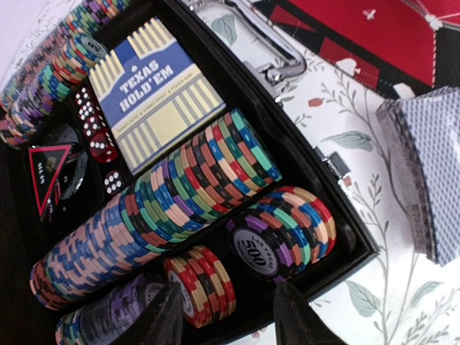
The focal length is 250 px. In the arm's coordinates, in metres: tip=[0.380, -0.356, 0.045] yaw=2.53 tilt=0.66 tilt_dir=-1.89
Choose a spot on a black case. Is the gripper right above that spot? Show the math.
Black case: at (27, 240)
Where the gripper would land: (231, 289)
Error right in the picture ≈ -0.154 m
Error up in the picture ≈ 0.007 m
Picture right, in the arm's axes = (cos(yaw), sin(yaw)) = (cos(2.53), sin(2.53)) = (-0.819, 0.574)
Picture up, in the arm's axes = (-sin(yaw), cos(yaw)) = (-0.574, -0.819)
Move = error right × picture right + error up × picture up = -0.154 × (-0.819, 0.574) + 0.007 × (-0.574, -0.819) = (0.122, -0.094) m
Goal = tip + move = (0.380, -0.356) + (0.122, -0.094) = (0.502, -0.450) m
Length of the move = √(0.122² + (-0.094)²) = 0.154 m
Lined up (within 0.02 m)? 0.154 ≥ 0.02, so no
